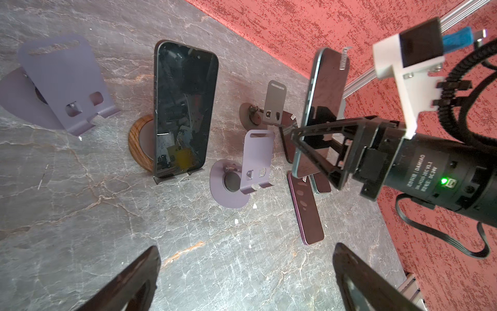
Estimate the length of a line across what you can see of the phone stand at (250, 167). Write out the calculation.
Physical span ≈ 12.3 cm
Edge pixels: (216, 200), (273, 146)
Apparent span = sqrt((273 - 216)^2 + (200 - 146)^2) = 79 px
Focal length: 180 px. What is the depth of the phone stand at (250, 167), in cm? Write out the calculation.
Depth = focal length * physical span / apparent span = 180 * 12.3 / 79 = 28.0 cm
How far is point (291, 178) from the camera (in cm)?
40.0
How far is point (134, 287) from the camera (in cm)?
7.4
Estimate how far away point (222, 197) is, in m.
0.29
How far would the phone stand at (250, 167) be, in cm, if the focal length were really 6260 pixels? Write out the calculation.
Depth = focal length * physical span / apparent span = 6260 * 12.3 / 79 = 974.7 cm
